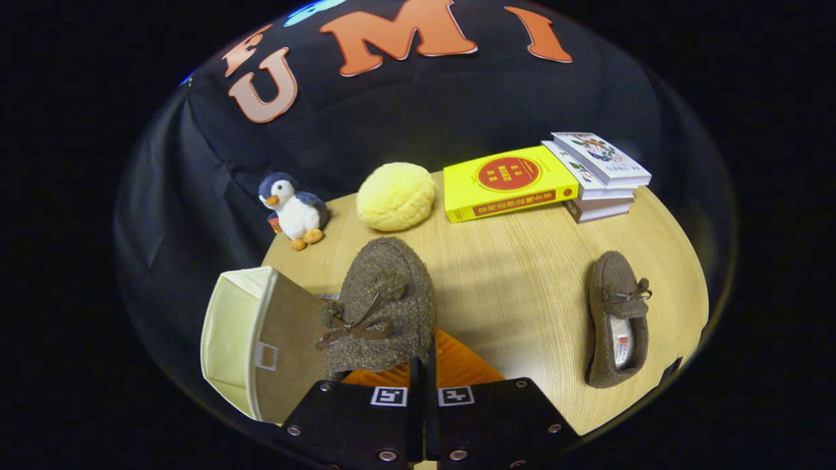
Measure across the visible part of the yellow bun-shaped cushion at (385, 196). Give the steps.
Actual span ≈ 15.9 cm
Opposite edges: (356, 196), (435, 196)
Apparent span = 435 − 356 = 79 px
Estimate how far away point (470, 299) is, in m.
0.313
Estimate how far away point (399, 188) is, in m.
0.382
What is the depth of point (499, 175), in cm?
41.2
